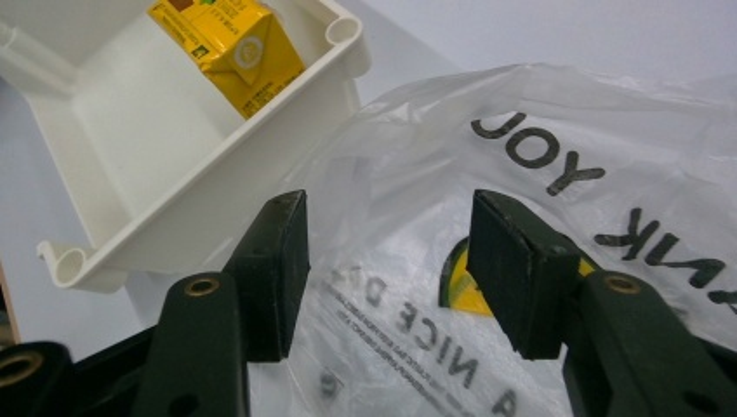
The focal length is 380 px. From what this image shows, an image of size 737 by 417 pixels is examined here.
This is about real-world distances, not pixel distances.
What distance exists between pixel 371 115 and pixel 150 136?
229mm

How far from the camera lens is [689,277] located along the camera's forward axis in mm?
170

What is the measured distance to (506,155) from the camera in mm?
218

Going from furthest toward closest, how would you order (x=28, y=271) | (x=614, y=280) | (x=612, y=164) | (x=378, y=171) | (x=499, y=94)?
1. (x=28, y=271)
2. (x=378, y=171)
3. (x=612, y=164)
4. (x=499, y=94)
5. (x=614, y=280)

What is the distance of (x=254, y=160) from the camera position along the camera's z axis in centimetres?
20.1

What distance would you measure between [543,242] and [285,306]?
5.3 centimetres

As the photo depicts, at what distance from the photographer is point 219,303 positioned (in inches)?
2.50

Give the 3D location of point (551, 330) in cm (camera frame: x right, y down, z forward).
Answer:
(3.7, 2.5, 7.5)

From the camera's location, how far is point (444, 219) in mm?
220

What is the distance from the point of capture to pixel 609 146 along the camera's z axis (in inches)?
7.84

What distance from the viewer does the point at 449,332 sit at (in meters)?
0.20

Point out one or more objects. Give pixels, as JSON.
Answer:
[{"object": "clear plastic bag", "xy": [609, 113]}]

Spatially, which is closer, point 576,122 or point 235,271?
point 235,271

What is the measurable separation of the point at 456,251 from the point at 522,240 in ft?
0.45

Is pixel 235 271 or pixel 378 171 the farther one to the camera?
pixel 378 171

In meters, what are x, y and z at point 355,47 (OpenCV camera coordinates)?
(-0.006, -0.080, 0.187)

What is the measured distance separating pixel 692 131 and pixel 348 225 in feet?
0.56

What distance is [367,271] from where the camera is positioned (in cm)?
22.0
